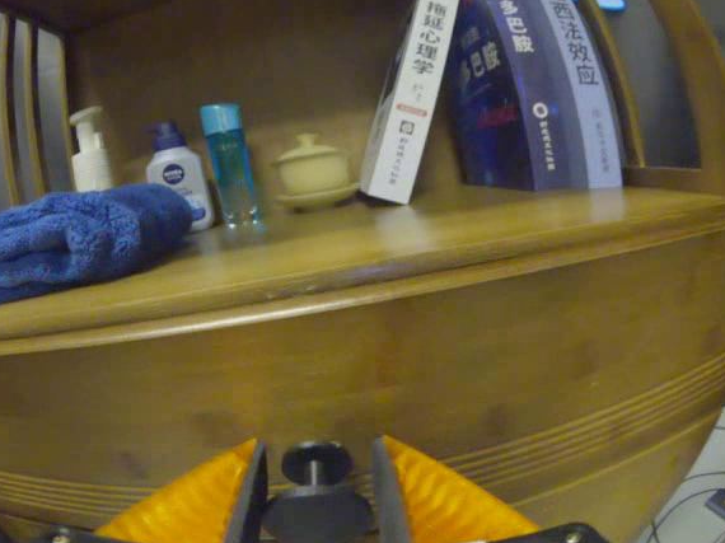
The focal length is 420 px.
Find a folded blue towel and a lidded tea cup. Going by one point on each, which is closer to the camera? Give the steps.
Folded blue towel: at (54, 242), depth ≈ 19.1 cm
Lidded tea cup: at (314, 169), depth ≈ 36.3 cm
Comparison: 19.1 < 36.3
Answer: folded blue towel
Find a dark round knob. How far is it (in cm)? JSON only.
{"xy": [316, 464], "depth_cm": 14.0}
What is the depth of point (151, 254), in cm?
23.8
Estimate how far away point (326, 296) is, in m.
0.139
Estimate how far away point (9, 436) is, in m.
0.146
